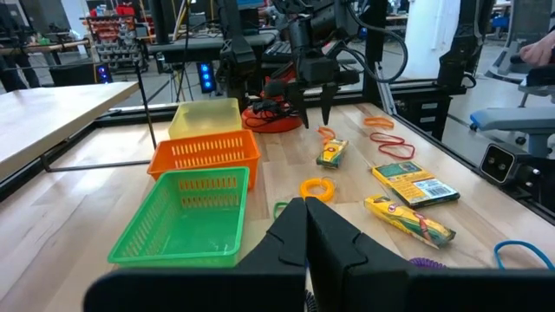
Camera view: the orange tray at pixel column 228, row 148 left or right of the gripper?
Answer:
Left
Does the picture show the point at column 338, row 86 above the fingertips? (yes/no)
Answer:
Yes
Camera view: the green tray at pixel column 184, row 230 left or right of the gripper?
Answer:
Left
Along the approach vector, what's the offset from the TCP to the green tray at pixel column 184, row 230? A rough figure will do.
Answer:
About 20 cm
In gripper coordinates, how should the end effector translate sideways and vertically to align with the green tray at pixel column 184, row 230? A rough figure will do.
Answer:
Left: 13 cm / down: 15 cm
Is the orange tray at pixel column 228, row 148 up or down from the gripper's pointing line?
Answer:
Down
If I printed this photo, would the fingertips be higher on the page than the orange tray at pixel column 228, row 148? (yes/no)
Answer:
No
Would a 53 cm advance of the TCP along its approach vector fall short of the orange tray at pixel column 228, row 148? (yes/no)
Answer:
No
